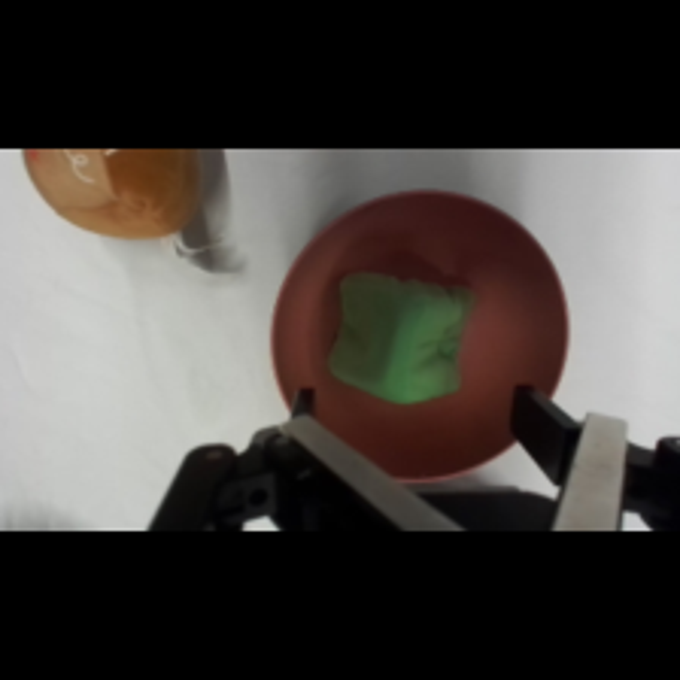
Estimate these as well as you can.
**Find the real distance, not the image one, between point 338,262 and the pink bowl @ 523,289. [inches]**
5 inches

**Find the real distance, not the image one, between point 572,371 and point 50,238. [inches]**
15 inches

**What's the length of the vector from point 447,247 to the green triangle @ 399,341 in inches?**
3 inches

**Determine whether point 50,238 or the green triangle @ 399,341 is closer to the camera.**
The green triangle @ 399,341

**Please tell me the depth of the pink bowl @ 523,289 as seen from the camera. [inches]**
9 inches

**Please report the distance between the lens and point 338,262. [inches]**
9 inches

